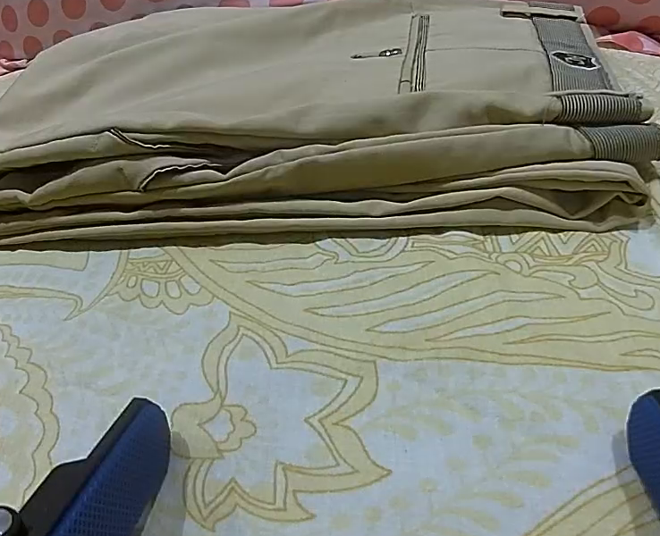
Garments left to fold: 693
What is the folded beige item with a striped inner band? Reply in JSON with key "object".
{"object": "pants"}
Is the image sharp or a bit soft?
The image is a bit soft and grainy.
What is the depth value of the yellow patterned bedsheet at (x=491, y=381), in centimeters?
12.4 cm
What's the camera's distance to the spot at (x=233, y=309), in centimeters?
15.4 cm
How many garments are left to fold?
There are 693 garments left to fold.
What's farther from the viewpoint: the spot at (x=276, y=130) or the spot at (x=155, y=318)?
the spot at (x=276, y=130)
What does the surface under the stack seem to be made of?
It seems to be made of printed fabric.
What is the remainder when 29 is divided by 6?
The remainder is 5.
